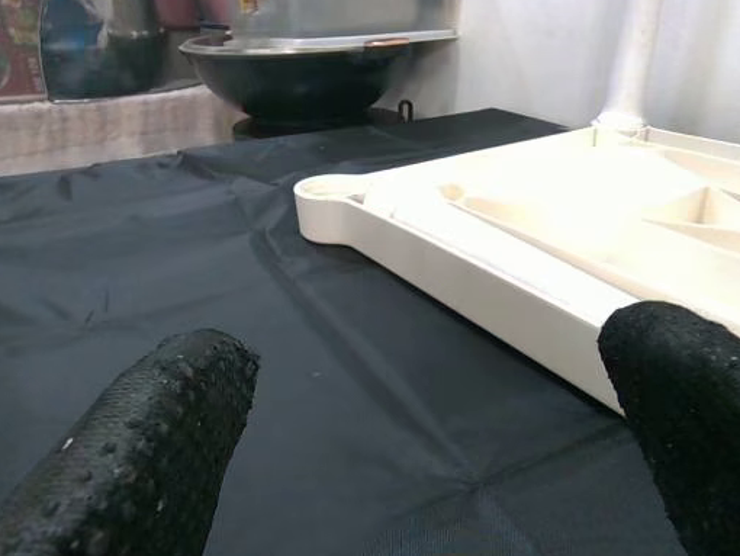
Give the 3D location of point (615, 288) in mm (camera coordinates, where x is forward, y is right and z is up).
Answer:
(281, 120, -4)

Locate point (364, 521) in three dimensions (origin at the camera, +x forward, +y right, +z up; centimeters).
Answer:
(20.0, -0.2, -8.4)

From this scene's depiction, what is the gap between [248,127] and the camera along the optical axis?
0.864 meters

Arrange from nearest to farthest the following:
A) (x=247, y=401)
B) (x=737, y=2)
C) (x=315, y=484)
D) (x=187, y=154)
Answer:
(x=247, y=401), (x=315, y=484), (x=737, y=2), (x=187, y=154)

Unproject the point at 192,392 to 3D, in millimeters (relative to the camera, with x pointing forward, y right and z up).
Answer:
(79, -24, -15)

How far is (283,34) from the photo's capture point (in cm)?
78.6

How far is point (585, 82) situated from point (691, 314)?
666mm

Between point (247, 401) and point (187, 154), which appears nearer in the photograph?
point (247, 401)

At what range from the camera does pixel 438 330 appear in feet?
1.026

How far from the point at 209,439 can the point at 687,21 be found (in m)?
0.638

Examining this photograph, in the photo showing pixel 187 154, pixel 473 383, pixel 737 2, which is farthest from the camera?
pixel 187 154

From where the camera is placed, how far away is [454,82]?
0.883 meters

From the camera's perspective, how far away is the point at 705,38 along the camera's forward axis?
0.546 meters

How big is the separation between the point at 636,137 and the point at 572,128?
135mm

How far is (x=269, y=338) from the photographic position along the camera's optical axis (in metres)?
0.307

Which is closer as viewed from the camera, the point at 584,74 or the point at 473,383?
the point at 473,383

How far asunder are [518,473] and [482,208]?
222 mm

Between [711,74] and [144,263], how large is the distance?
1.746ft

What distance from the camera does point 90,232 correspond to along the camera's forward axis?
44.5 cm

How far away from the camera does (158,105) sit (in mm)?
1017

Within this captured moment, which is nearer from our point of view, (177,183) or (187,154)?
(177,183)

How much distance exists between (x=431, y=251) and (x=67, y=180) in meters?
0.403

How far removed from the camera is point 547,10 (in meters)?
0.701
